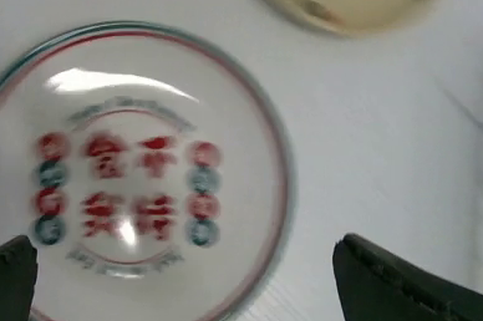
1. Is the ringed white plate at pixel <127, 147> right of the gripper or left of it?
I'm going with left.
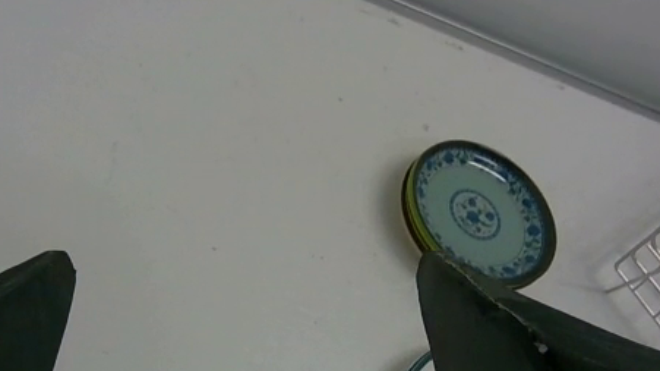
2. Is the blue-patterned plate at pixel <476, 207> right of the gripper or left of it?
I'm going with right.
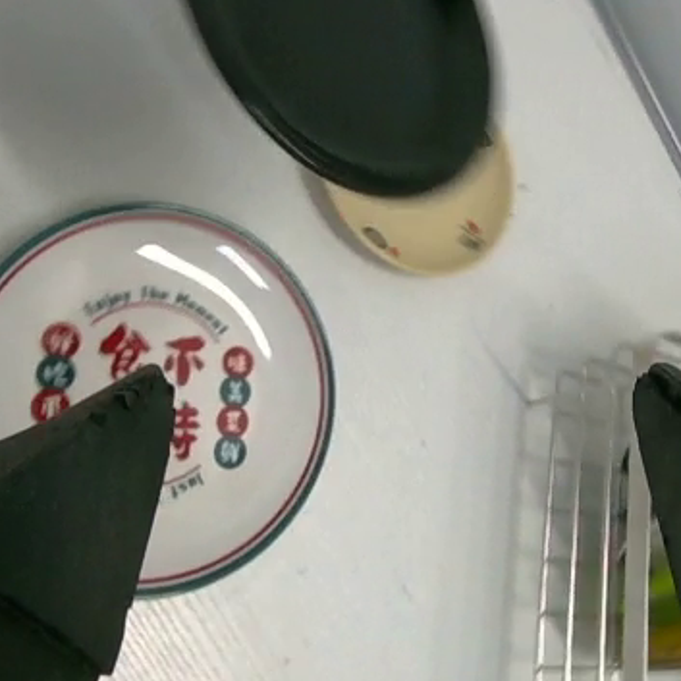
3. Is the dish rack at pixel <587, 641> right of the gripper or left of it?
I'm going with right.
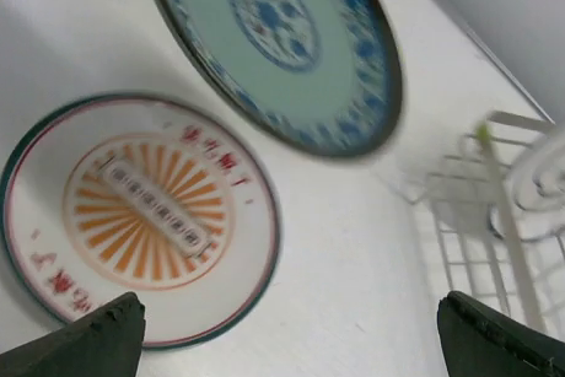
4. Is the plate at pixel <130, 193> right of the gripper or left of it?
I'm going with left.
